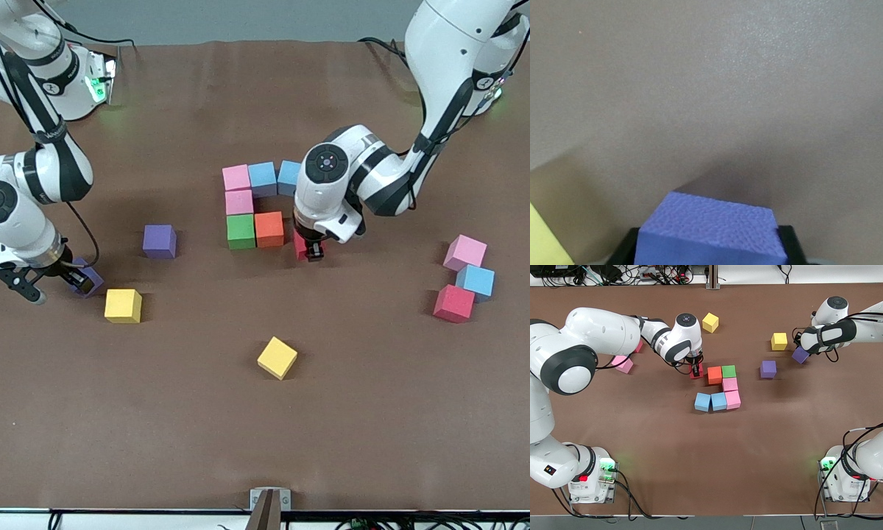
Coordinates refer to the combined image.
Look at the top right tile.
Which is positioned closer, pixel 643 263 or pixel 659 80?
pixel 643 263

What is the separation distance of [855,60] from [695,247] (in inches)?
5.14

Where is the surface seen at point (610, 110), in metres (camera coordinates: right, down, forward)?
(-0.055, -0.012, 0.184)

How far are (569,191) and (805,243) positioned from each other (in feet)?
0.464

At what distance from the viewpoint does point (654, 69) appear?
18.0cm

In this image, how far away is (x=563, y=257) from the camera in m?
0.190

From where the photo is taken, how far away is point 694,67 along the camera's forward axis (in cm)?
17.8

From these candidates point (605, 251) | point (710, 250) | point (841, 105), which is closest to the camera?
point (710, 250)

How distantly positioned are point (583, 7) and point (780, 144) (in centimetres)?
13.7

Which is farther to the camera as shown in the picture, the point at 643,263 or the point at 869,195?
the point at 869,195

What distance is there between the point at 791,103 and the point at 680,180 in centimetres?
7.7

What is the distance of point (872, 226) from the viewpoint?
17.5cm

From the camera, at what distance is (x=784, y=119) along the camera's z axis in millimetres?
175

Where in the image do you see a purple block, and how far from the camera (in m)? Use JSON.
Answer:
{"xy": [706, 261], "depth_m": 0.126}

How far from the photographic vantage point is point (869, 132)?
17.1 cm

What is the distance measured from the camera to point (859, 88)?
0.555 feet

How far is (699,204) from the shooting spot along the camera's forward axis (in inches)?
6.68

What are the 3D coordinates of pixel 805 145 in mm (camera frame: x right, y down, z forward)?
(56, 8, 175)
